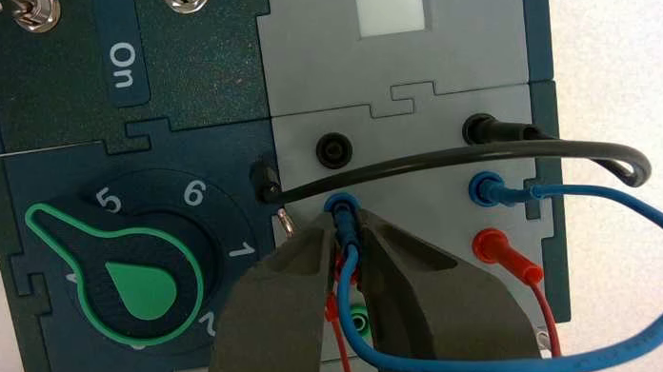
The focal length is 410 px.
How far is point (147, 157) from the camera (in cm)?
15.0
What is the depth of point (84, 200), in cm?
15.0
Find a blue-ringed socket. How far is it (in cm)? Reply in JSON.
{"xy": [341, 204], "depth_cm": 15.2}
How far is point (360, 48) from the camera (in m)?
0.15
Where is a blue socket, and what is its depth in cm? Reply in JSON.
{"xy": [489, 189], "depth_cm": 14.9}
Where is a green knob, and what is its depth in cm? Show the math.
Position in the image: (124, 283)
Edges: (97, 328), (120, 230)
Size in pixels = √((120 − 97)² + (328 − 230)²) = 101 px
Actual size ≈ 3.4 cm
Depth = focal length × actual size / size in pixels = 410 × 3.4 / 101 = 13.8 cm
